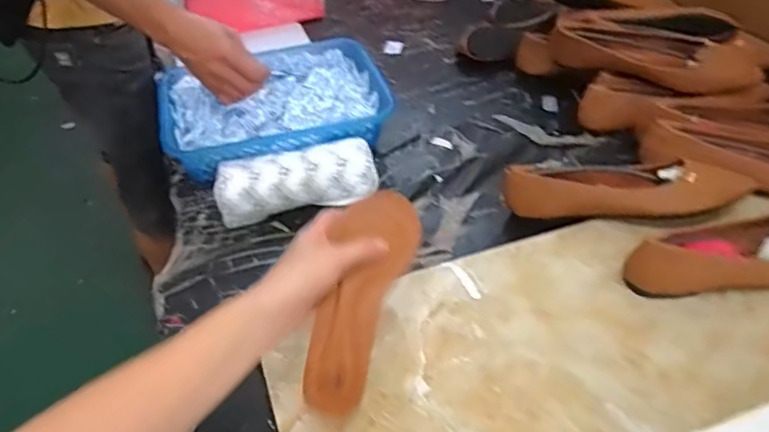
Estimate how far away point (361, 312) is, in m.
0.467
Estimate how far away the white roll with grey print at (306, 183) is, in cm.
72.3
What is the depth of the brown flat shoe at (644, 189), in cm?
65.4
